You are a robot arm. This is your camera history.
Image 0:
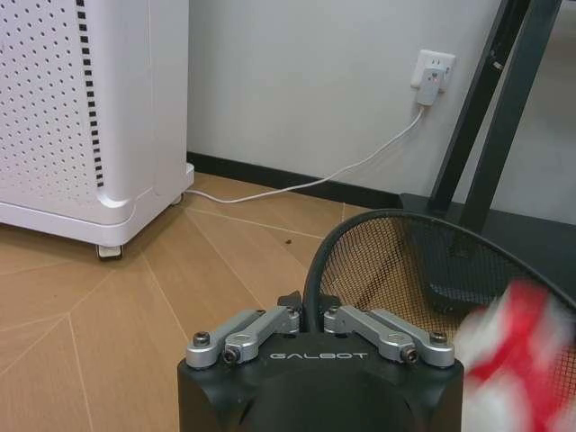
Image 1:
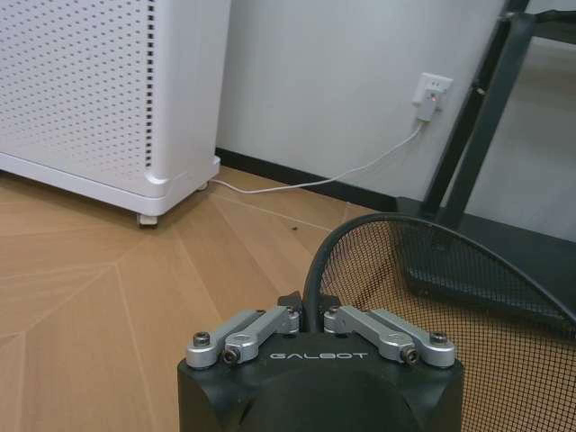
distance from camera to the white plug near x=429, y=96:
969 millimetres
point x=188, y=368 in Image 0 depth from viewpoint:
142 millimetres
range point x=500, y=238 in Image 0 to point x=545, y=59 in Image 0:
426 millimetres
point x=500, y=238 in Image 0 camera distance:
797 millimetres
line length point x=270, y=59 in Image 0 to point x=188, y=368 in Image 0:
913 millimetres
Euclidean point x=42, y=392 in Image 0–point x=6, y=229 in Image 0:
421 millimetres
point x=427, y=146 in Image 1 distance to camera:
1052 millimetres
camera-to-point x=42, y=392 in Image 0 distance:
427 millimetres
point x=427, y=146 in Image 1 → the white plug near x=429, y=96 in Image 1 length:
148 millimetres
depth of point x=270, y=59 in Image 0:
919 millimetres
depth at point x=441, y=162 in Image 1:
934 millimetres
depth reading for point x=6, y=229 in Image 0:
695 millimetres
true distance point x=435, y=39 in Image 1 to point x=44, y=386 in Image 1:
1108 millimetres
